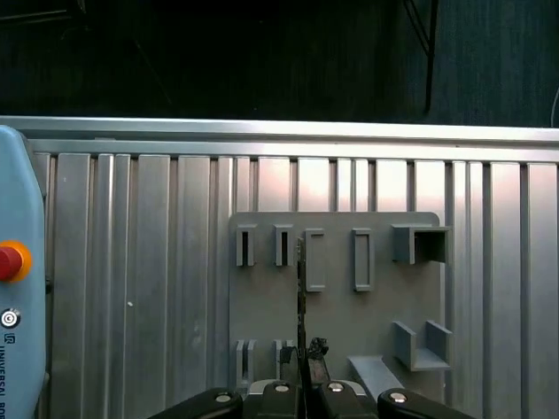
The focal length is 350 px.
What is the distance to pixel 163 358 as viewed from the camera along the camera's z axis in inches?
13.32

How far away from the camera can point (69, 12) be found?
3.319ft

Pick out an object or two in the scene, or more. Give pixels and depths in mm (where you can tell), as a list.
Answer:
- plate (337, 316): 340 mm
- ram (301, 290)

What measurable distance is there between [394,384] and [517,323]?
16.4 cm

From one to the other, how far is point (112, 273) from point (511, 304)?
40.1 centimetres

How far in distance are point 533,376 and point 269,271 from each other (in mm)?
289

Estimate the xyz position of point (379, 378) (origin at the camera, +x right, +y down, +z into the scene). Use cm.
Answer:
(8.5, 14.4, 29.5)

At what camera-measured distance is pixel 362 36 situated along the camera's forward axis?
1.201m

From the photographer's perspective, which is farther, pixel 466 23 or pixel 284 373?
pixel 466 23

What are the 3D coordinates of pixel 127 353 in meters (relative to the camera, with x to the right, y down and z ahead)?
(-0.149, 0.141, 0.337)

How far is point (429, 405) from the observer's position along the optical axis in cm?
10.3

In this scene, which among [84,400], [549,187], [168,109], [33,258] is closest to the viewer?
[33,258]

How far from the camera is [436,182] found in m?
0.356

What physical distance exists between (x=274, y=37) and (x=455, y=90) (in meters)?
0.651

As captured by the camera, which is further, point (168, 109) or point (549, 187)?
point (168, 109)

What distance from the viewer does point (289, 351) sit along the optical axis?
0.323m

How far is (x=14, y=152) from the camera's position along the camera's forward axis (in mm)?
309

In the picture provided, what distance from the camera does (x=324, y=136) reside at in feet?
1.157
